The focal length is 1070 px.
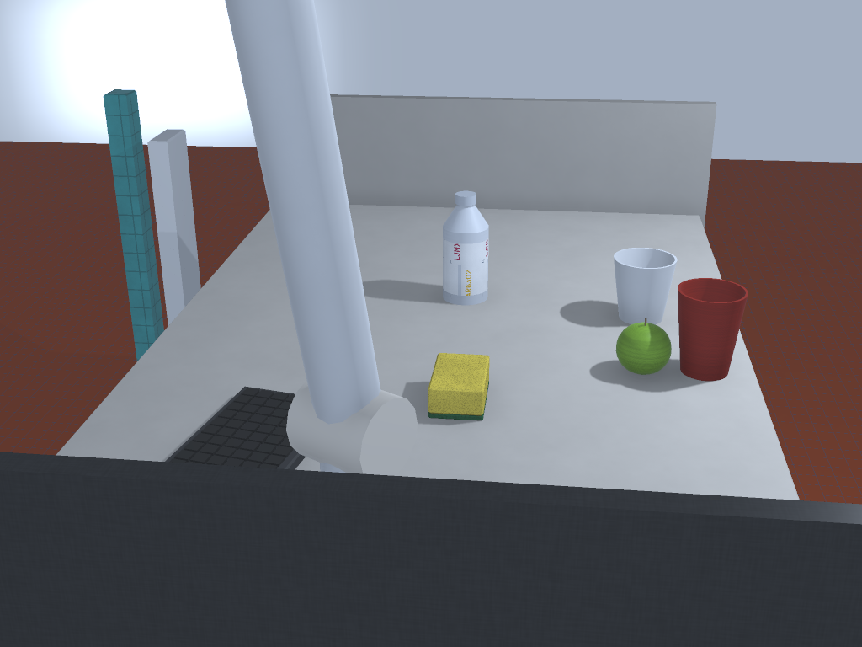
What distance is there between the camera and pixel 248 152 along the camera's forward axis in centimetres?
591.4

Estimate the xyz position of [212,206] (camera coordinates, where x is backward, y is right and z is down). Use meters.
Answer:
(-4.990, -1.024, -0.546)

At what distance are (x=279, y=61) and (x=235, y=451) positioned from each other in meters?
0.52

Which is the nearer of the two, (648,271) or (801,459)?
(648,271)

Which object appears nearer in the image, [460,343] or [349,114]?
[460,343]

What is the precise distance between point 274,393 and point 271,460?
0.16 m

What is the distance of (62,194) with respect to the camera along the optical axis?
5.20 meters

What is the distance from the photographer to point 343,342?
85.1cm

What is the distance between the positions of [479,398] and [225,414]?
28.8 centimetres

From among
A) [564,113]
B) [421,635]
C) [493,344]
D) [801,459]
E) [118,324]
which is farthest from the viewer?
[118,324]

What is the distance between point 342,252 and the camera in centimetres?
81.7

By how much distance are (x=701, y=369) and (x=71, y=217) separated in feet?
13.41

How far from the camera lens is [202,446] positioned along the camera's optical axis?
1.14 m

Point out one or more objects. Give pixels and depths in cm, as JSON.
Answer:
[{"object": "cup", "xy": [643, 283], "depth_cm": 143.2}, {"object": "bottle", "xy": [465, 253], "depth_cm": 150.7}]

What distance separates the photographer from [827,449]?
2.91m

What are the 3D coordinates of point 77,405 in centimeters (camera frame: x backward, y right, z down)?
(-316.7, -105.3, 24.4)

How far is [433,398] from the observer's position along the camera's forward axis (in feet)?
3.99

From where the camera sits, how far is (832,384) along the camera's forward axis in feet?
10.71
